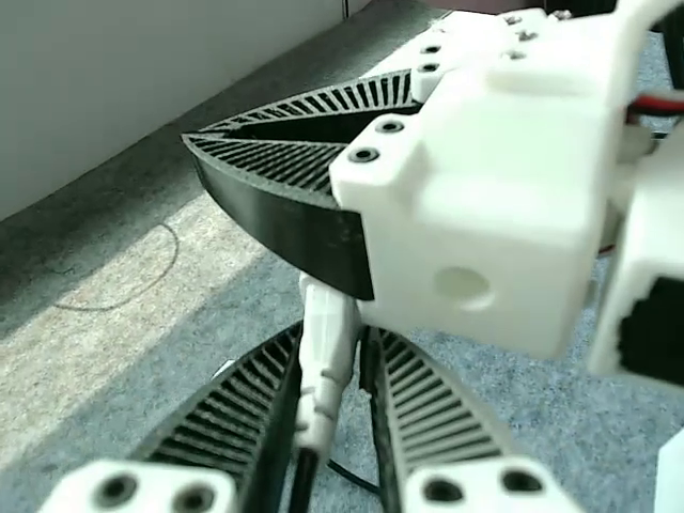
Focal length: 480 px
point (640, 442) vs the white two-prong plug at (326, 358), which is further away
Answer:
Point (640, 442).
point (124, 253) vs point (433, 390), which is further away
Answer:
Point (124, 253).
point (233, 430) vs point (516, 421), which is further away
Answer:
Point (516, 421).
I'd like the distance from the camera to point (405, 431). Roughly is fine.
Answer:
3 inches.
I want to know how far the white two-prong plug at (326, 358) is from point (233, 430). Roughly is fine.
Answer:
1 inch.
